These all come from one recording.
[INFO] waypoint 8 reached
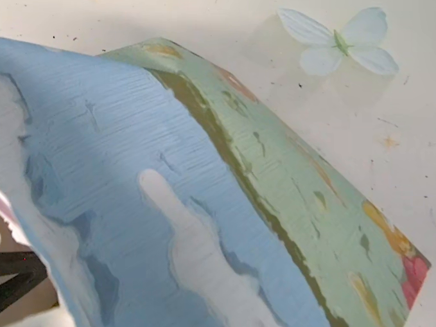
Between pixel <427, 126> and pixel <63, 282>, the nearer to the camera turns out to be pixel <63, 282>.
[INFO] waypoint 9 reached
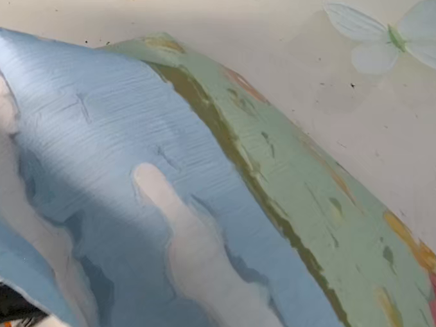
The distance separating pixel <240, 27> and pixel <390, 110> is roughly 14.0 centimeters.
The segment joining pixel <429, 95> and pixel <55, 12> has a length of 34.3 centimeters.
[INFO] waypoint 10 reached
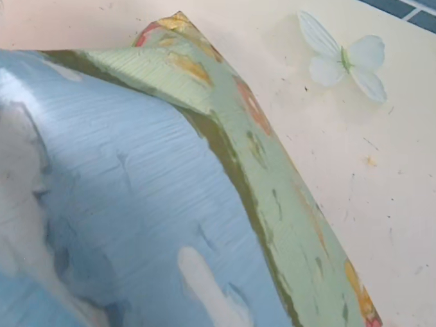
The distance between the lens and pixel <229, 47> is 42.5 centimeters.
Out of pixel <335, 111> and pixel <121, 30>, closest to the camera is pixel <121, 30>.
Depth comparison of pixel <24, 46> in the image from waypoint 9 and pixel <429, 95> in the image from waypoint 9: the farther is pixel <429, 95> in the image from waypoint 9.
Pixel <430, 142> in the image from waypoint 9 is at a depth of 40.2 centimeters.
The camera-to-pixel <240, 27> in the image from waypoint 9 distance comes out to 42.9 centimeters.
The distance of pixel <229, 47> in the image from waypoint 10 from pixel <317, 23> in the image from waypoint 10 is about 11.7 centimeters.
